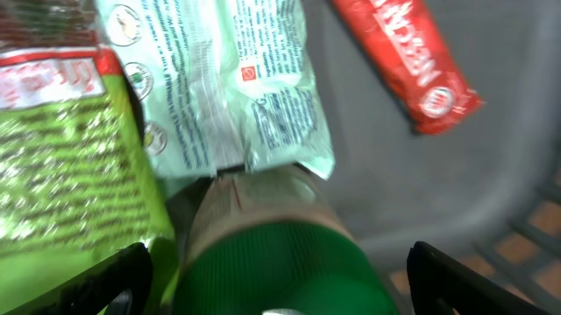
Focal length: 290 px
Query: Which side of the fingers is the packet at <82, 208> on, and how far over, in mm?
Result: left: 61 mm
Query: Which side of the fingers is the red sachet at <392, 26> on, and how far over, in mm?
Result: right: 49 mm
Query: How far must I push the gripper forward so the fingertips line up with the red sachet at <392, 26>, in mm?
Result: 65 mm
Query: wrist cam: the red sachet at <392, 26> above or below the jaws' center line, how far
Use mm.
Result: up: 70 mm
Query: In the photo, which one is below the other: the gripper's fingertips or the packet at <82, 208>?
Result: the gripper's fingertips
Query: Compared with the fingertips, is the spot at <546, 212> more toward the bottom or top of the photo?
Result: top
